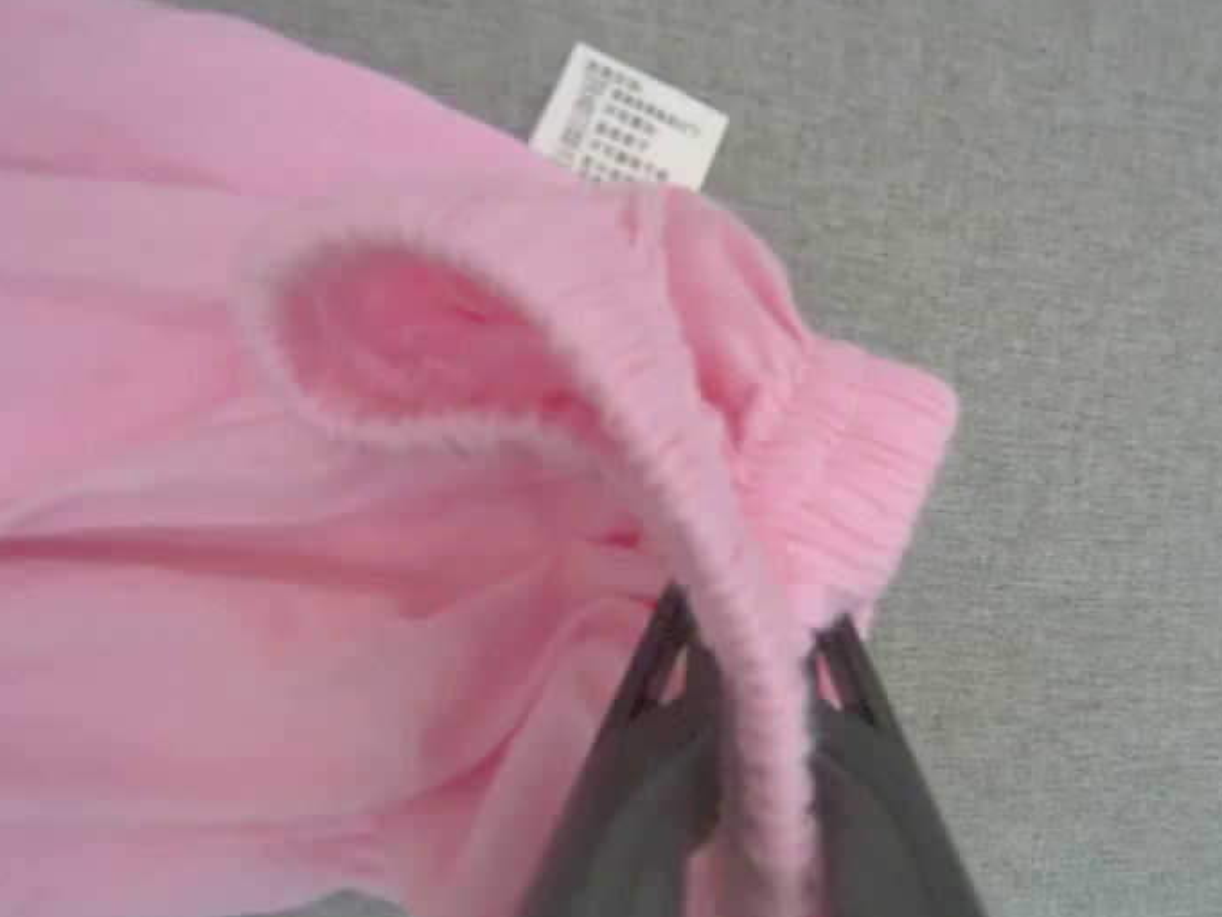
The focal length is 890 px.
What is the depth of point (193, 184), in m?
0.121
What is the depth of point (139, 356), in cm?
12.1
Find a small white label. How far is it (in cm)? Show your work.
Position in the image: (629, 121)
Endpoints: (551, 94), (707, 172)
Size in pixels = √((707 − 551)² + (172 − 94)²) = 174 px
Actual size ≈ 2.7 cm
Distance from the camera = focal length × actual size ÷ size in pixels = 890 × 2.7 ÷ 174 = 13.8 cm
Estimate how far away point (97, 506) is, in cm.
11.9
